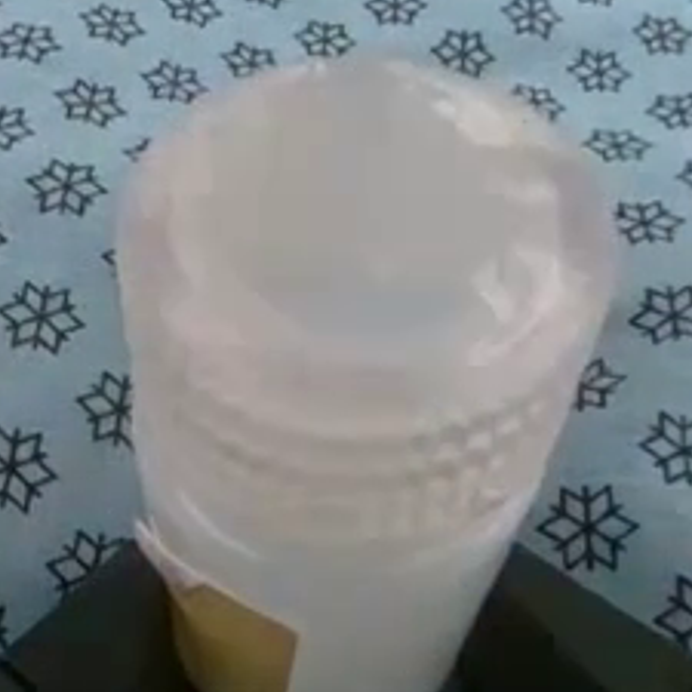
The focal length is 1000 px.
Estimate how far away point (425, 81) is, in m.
0.075
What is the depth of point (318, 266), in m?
0.068
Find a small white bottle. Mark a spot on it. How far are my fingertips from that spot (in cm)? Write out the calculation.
Where the fingertips would meet: at (313, 582), depth ≈ 10.9 cm
Small white bottle: at (355, 376), depth ≈ 6.3 cm
Forward = object depth - fingertip depth = 6.3 - 10.9 = -4.6 cm
Right of the fingertips ≈ -0.2 cm
Down from the fingertips ≈ -2.1 cm
Straight-line distance = sqrt(forward^2 + right^2 + down^2) = sqrt((-4.6)^2 + (-0.2)^2 + (-2.1)^2) = 5.1 cm
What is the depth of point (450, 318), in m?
0.065
